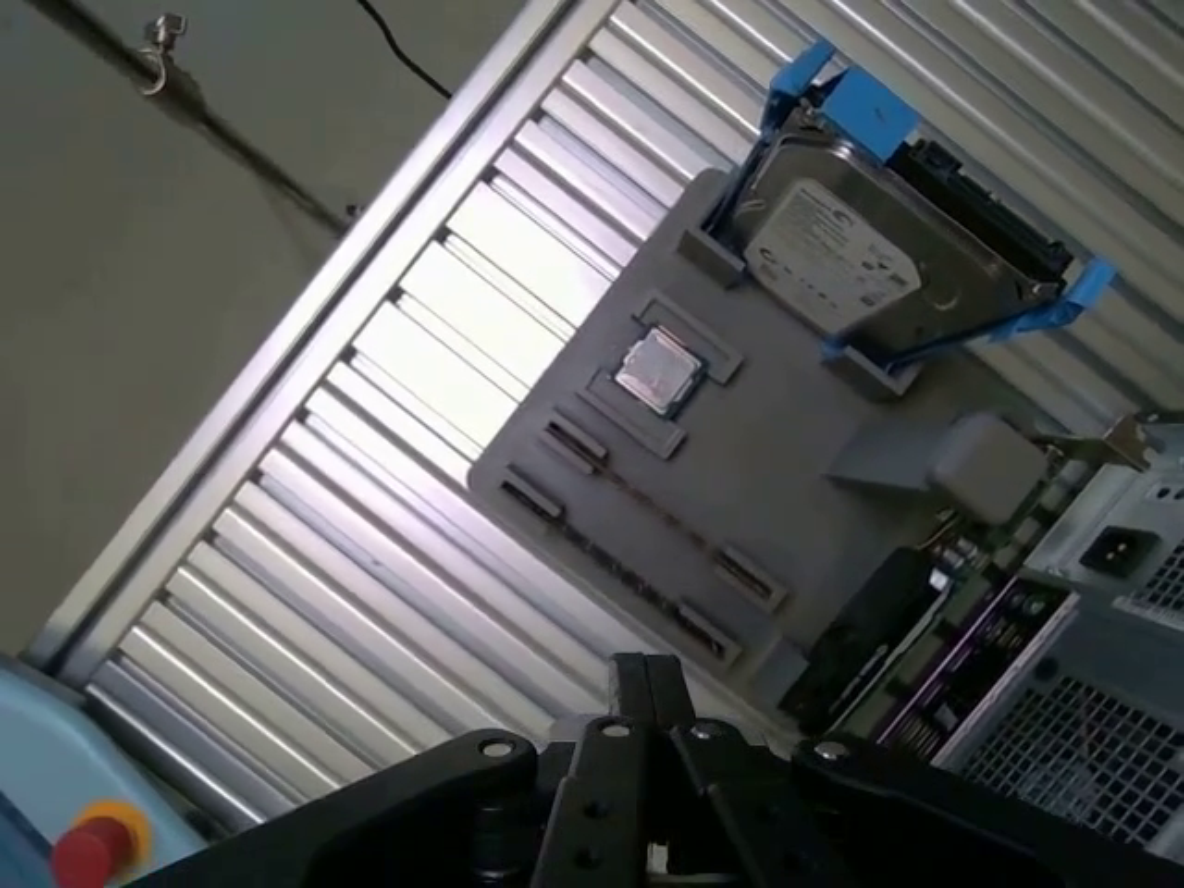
[INFO] the processor chip located at (659, 370) observed depth: 35.8 centimeters.
[INFO] width across the processor chip located at (659, 370): 3.5 centimeters.
